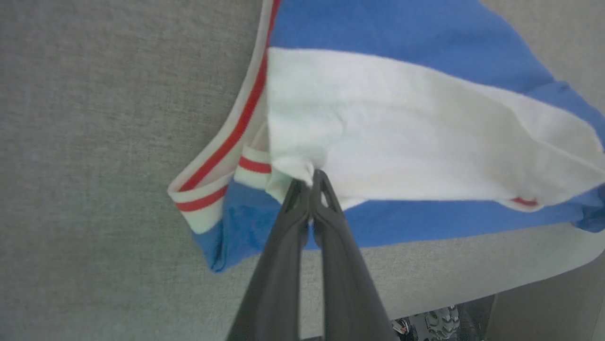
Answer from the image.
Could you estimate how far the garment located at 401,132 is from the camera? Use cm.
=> 13.8 centimeters
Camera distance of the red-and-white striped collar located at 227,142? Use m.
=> 0.110 meters
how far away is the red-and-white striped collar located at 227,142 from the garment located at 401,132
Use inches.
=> 4.0 inches
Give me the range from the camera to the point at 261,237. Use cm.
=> 12.6 centimeters
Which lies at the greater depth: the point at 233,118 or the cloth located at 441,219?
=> the cloth located at 441,219
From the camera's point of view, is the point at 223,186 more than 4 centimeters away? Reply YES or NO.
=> YES
